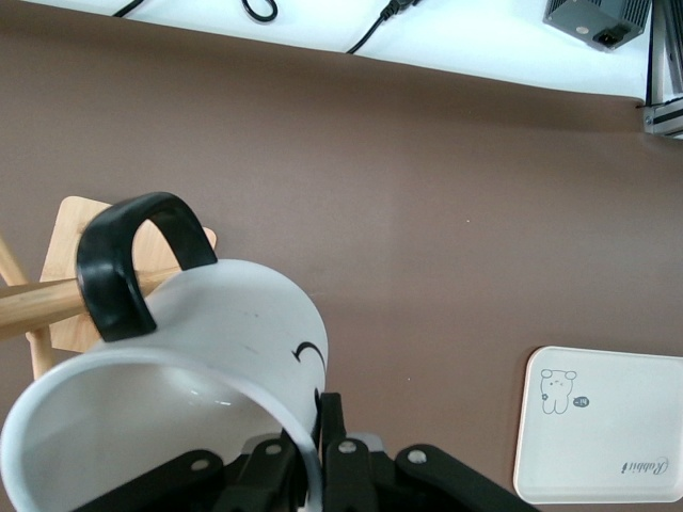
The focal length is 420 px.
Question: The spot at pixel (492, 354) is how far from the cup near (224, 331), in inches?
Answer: 19.9 in

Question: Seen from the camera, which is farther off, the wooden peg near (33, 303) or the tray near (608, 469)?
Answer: the tray

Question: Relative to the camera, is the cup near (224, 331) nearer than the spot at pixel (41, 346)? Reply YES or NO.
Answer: YES

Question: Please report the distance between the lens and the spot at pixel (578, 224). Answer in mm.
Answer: 587 mm

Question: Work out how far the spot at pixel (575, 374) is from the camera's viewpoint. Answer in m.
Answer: 0.587 m

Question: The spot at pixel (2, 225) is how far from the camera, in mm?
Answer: 424 mm

